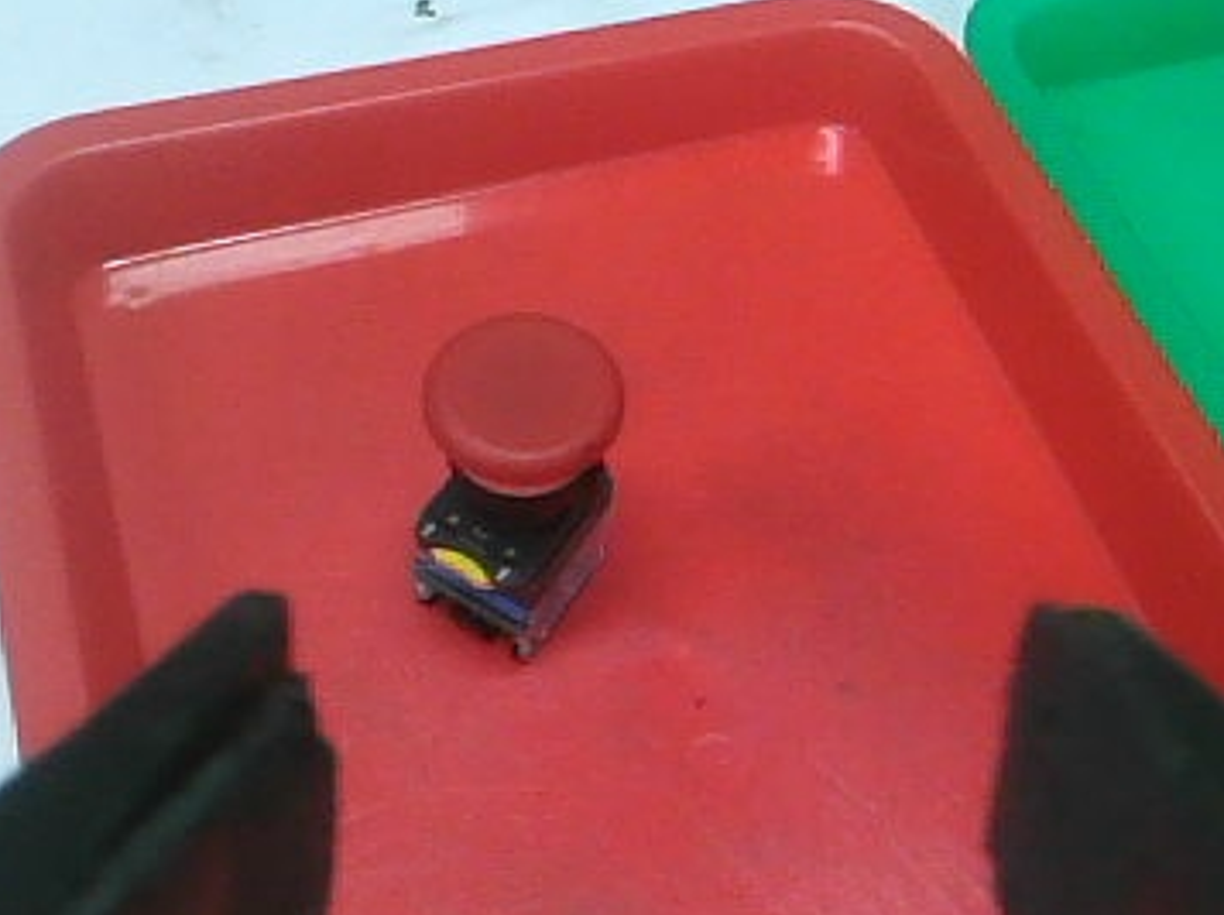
Input: What depth would a depth sensor at the camera report for the red tray located at [666, 885], in mm?
Output: about 336 mm
Input: check: width of the red button located at [522, 392] < 64 mm? Return a boolean.
Output: true
Input: How far apart are the red button located at [522, 392] and the red tray located at [666, 885] in real space, point to point, in mm?
Output: about 104 mm
